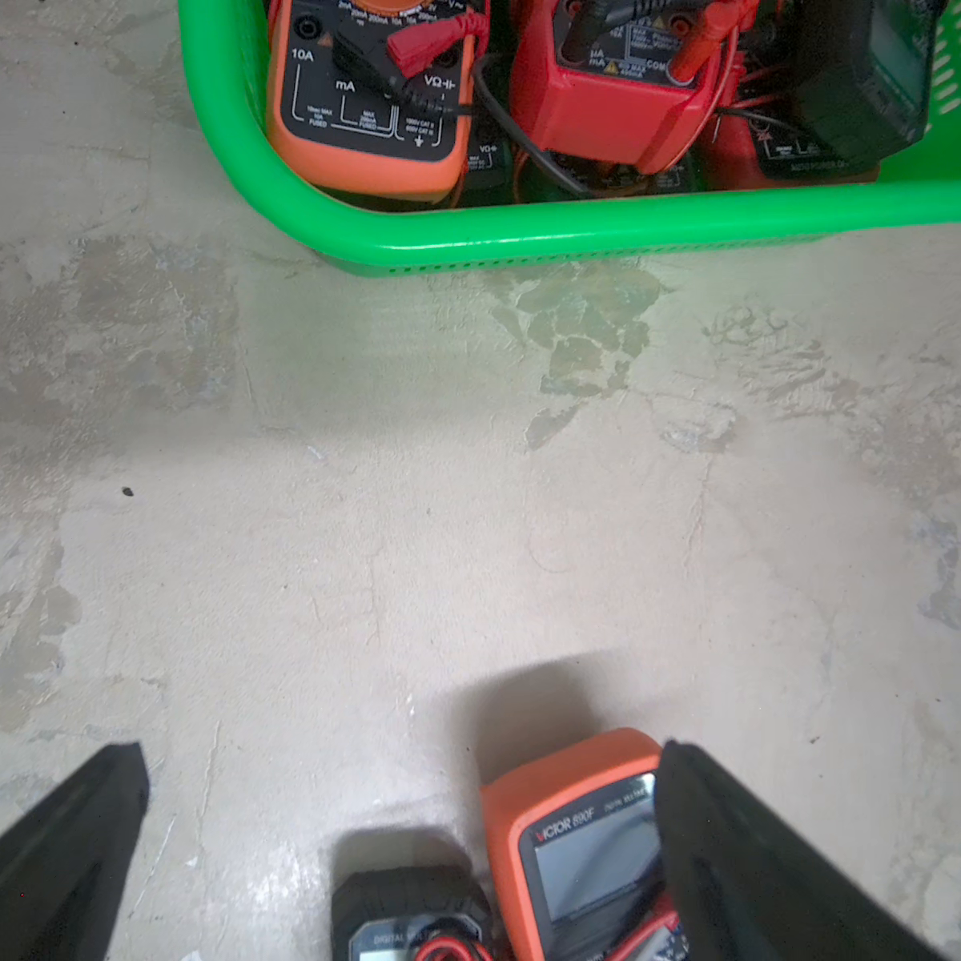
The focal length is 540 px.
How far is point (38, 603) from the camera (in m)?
0.226
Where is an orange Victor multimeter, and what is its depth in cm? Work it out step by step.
Pixel: (366, 142)
Endpoints: (268, 94), (470, 101)
Size in pixels = √((470 - 268)² + (101 - 94)²) = 202 px
Physical size ≈ 7.0 cm
Depth = focal length · physical size / size in pixels = 540 · 7.0 / 202 = 18.7 cm
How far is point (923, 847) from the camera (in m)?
0.275
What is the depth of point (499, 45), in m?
0.223
